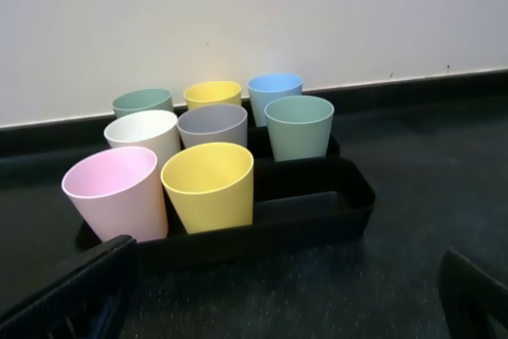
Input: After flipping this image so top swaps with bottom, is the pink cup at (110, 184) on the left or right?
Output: left
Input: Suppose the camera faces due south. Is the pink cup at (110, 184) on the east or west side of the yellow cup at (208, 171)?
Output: east
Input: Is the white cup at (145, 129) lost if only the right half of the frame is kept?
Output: yes
